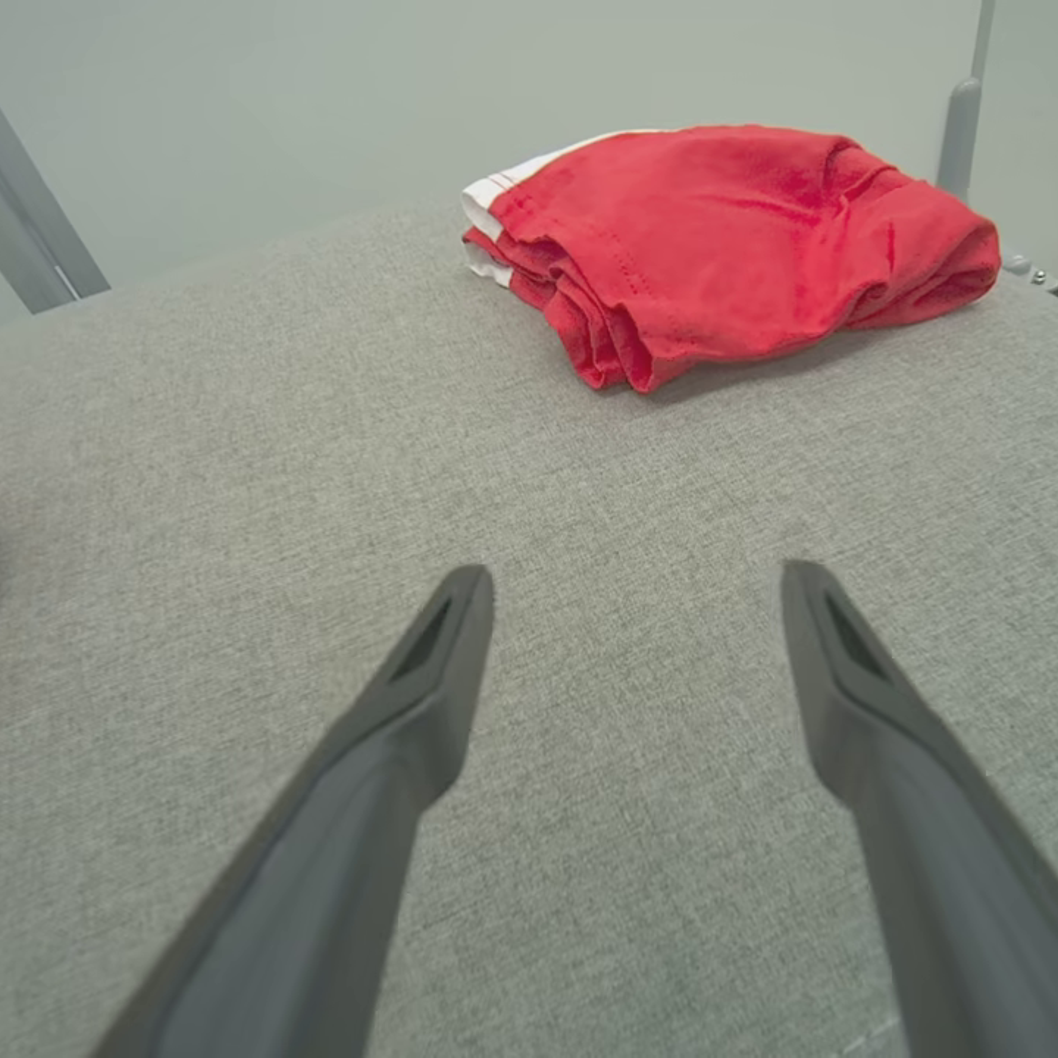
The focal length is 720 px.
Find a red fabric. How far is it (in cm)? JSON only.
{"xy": [704, 244], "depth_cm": 25.0}
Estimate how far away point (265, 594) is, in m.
0.204
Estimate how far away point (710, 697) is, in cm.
17.4
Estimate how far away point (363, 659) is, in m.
0.187
